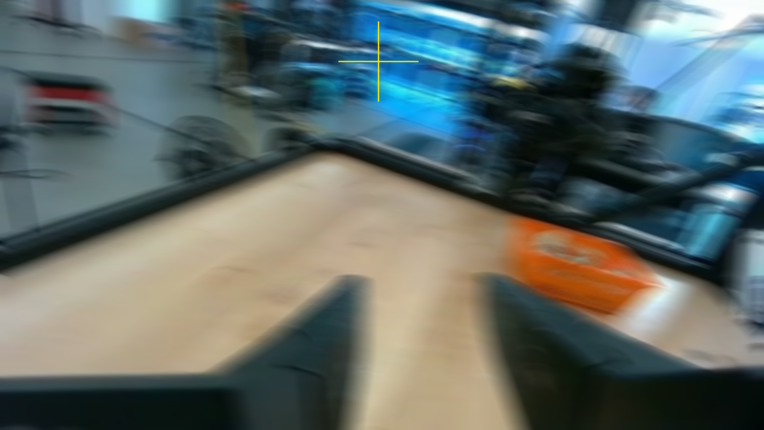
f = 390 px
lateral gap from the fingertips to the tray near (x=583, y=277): 21.5 cm right
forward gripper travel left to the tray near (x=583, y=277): 29.5 cm
